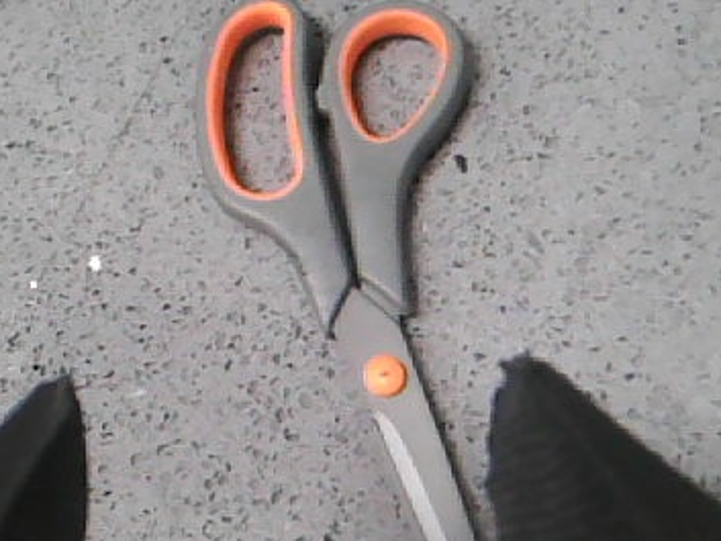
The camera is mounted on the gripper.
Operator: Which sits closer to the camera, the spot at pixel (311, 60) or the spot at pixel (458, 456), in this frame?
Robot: The spot at pixel (458, 456) is nearer the lens.
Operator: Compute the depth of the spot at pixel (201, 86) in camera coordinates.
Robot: Looks like 27.8 centimeters.
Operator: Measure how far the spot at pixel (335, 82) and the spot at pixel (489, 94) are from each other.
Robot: That's roughly 4.3 centimeters.
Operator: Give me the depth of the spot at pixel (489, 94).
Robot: The camera is 27.7 centimeters from the spot at pixel (489, 94).
